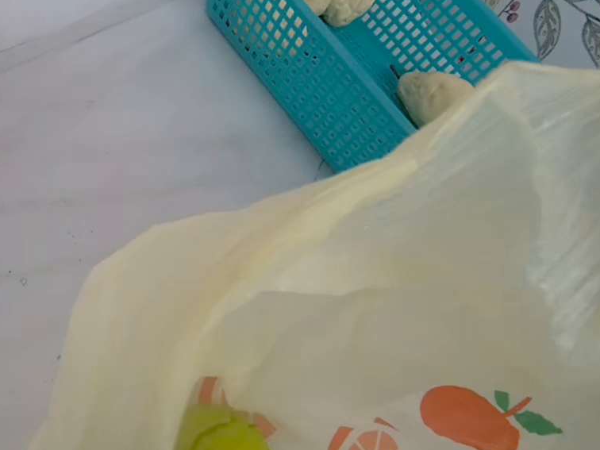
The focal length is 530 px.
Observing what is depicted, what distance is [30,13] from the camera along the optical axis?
0.410 meters

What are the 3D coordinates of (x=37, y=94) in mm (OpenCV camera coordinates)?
(-204, -97, 381)

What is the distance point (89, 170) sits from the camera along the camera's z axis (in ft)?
1.250

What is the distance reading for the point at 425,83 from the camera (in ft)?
1.998

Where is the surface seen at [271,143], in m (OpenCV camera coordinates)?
(-0.029, -0.072, 0.510)

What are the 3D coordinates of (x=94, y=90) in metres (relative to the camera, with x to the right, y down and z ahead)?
(-0.169, -0.106, 0.416)

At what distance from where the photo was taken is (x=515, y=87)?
16.3cm

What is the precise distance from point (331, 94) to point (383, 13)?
24.2 centimetres

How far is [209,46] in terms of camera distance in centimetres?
52.2

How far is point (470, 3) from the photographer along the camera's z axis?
0.626m

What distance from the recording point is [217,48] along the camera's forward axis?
526mm

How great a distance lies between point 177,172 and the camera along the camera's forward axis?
0.430m

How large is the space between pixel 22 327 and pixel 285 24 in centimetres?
31.9

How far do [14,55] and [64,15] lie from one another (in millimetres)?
70

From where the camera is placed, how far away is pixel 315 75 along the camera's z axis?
1.556 ft
